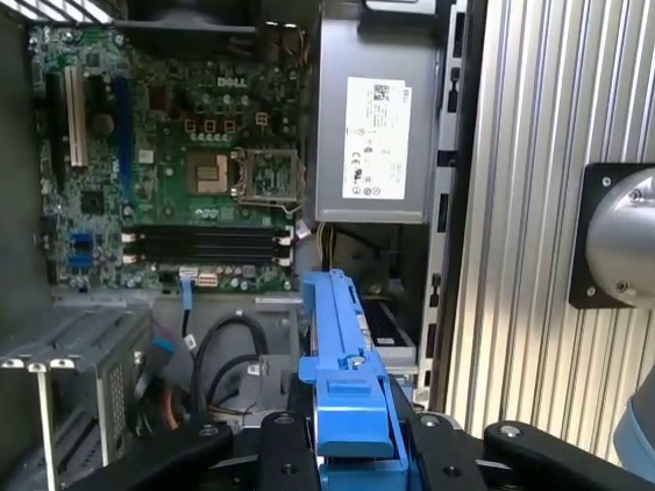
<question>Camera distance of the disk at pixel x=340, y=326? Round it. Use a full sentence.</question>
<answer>The z-distance from the camera to the disk at pixel x=340, y=326 is 18 cm.</answer>
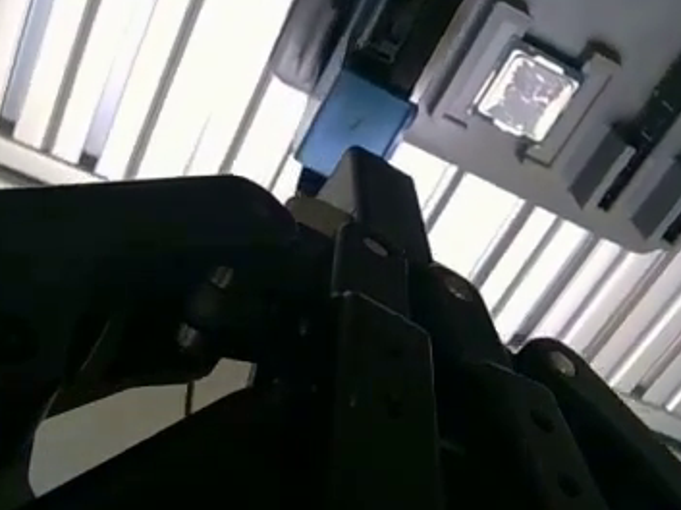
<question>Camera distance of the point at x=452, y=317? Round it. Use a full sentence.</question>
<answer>The z-distance from the camera to the point at x=452, y=317 is 11 cm.</answer>
